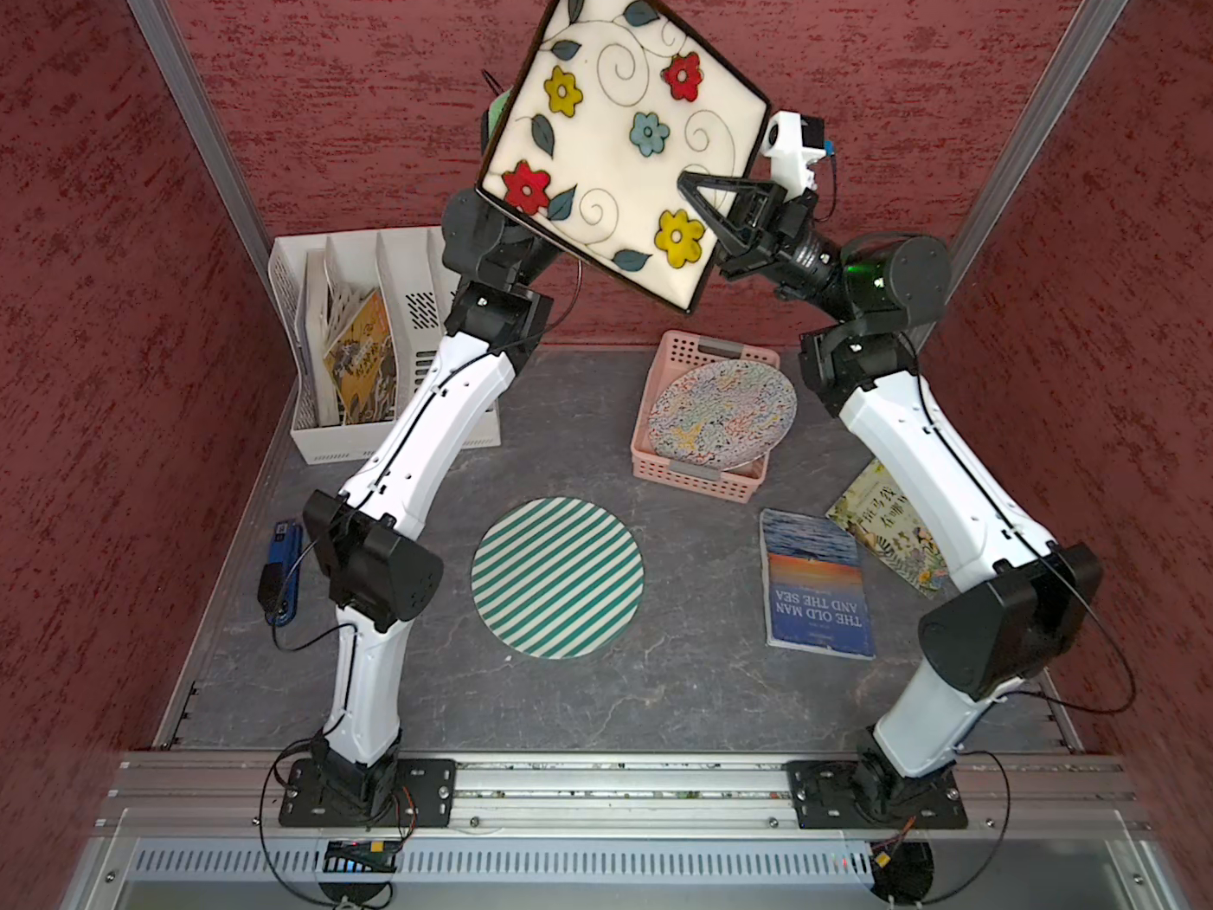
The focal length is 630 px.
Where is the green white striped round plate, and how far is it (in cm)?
(555, 578), 92.3 cm
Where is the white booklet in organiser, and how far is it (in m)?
(317, 309), 0.947 m
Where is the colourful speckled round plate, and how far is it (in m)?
(716, 414), 1.074 m
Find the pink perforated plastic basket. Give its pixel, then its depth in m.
(678, 352), 1.174 m
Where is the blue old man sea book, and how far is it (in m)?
(816, 597), 0.906 m
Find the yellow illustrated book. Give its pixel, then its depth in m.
(360, 367), 0.998 m
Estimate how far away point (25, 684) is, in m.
0.64
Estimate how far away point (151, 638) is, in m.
0.83
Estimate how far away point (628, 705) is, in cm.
82.5
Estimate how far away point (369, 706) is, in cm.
60.8
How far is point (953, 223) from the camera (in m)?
1.05
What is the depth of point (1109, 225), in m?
0.80
